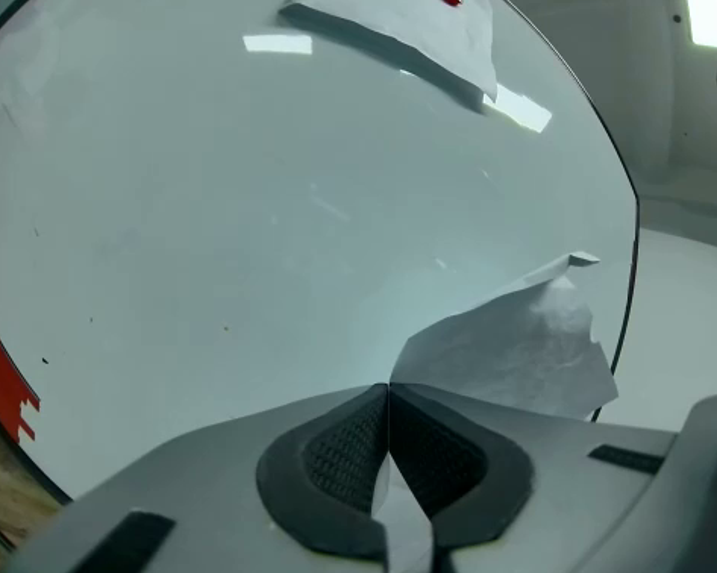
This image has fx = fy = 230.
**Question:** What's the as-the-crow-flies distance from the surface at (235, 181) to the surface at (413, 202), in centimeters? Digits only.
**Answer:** 10

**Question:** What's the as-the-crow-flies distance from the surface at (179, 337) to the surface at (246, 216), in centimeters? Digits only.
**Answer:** 7

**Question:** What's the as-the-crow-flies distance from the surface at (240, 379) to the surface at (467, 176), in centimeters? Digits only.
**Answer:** 20

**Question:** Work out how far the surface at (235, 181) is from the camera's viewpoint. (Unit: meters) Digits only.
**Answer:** 0.11

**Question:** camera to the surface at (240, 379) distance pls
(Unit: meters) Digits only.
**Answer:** 0.11

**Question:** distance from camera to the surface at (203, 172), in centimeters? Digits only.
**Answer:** 11

